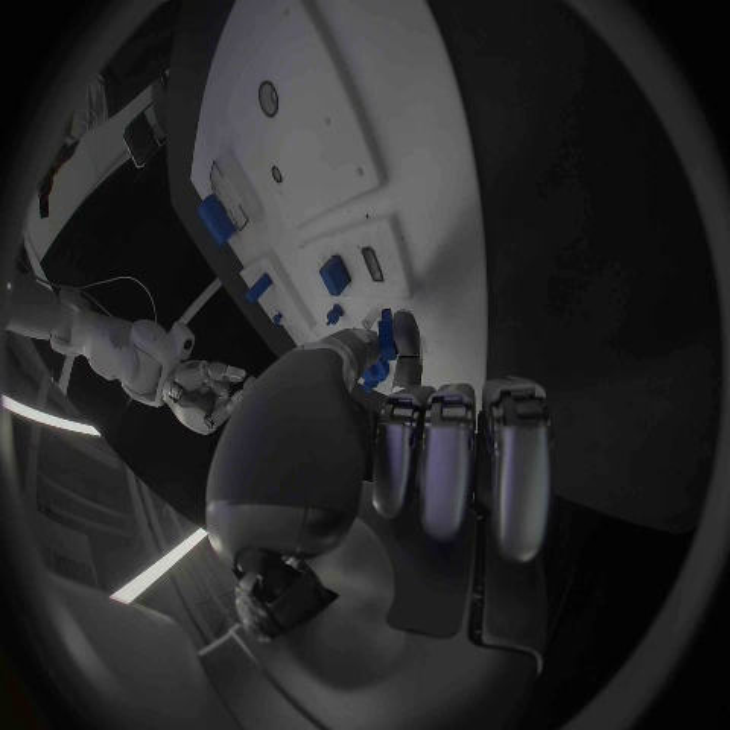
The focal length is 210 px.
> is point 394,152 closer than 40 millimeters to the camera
no
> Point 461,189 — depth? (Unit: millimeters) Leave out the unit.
81
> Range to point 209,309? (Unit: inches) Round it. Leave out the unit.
44
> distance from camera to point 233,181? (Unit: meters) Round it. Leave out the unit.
0.15
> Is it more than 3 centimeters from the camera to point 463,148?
yes
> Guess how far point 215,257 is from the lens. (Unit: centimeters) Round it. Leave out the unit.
42
